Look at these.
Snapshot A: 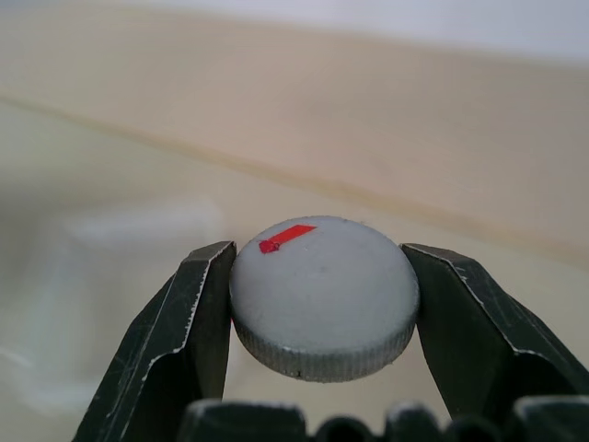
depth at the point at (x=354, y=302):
8.2 centimetres.
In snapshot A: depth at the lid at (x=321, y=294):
8.4 centimetres.
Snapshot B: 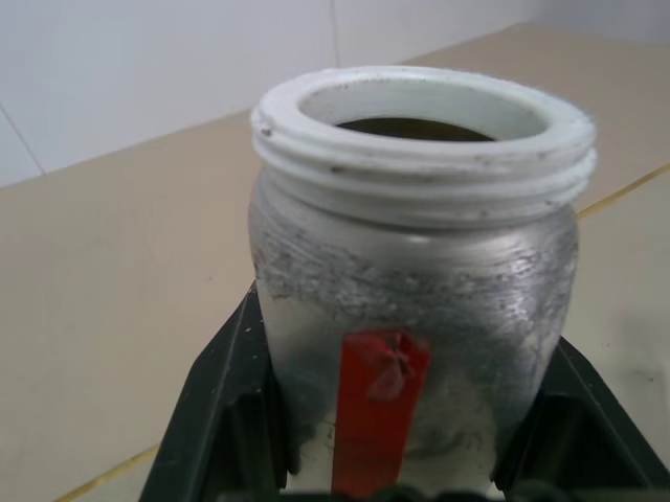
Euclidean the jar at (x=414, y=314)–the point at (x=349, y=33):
58.0 centimetres.
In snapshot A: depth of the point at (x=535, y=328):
6.3 centimetres.
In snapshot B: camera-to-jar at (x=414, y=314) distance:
5.2 centimetres.
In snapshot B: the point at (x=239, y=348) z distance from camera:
6.6 centimetres.
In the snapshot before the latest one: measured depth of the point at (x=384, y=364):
7.6 centimetres.
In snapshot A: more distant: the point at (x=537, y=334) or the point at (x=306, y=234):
The point at (x=306, y=234).
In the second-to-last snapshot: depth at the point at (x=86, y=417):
5.5 centimetres.
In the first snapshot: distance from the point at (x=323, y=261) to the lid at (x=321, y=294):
1.1 centimetres.
